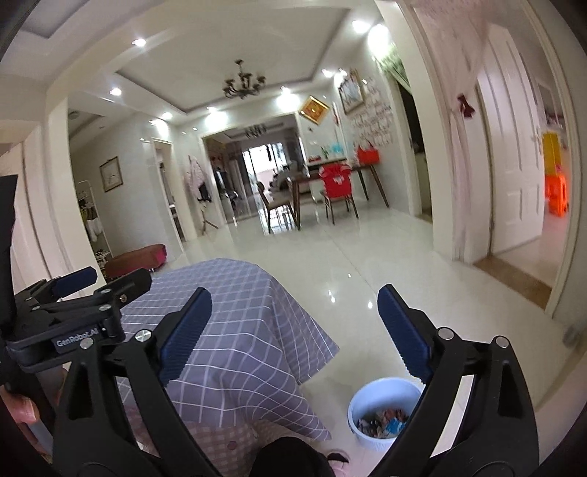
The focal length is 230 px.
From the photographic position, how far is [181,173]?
4256 millimetres

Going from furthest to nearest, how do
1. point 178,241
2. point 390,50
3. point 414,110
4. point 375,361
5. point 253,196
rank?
point 253,196 > point 178,241 > point 414,110 > point 390,50 > point 375,361

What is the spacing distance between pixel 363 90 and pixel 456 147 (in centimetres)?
233.6

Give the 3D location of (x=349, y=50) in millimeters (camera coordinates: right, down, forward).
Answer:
(901, -2889, 2643)

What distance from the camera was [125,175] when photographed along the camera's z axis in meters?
2.967

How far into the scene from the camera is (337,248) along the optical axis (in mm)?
2363

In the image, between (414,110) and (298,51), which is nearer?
(414,110)

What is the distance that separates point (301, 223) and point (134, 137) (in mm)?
3240

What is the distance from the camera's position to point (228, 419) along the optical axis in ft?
0.817

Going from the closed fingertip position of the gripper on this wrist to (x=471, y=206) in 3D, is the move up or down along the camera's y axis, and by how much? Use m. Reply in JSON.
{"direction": "up", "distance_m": 0.220}

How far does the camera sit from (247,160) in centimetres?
504.7

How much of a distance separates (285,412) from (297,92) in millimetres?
5180

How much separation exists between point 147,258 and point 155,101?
2629 mm

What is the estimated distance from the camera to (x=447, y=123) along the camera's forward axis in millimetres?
1145

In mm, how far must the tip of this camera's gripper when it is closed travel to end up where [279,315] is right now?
390

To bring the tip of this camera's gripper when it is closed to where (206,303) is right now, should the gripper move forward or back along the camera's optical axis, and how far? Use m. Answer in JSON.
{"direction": "back", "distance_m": 0.031}

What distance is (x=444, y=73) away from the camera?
0.948m

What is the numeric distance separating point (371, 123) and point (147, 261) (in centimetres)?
396.1

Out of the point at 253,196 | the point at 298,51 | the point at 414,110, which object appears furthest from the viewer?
the point at 253,196

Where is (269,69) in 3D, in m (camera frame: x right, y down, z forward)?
(-0.424, -2.868, 3.217)

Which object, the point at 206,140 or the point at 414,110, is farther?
the point at 206,140

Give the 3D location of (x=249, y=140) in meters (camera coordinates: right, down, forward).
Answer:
(-1.048, -2.196, 5.023)

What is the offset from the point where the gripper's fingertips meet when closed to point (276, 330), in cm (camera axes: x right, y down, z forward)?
(-3.7, 16.7, 30.9)

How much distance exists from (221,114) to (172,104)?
119.0cm

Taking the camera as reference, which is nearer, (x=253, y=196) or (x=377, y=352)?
(x=377, y=352)

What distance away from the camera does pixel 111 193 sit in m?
2.990

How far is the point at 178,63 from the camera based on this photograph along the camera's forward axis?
7.112 feet
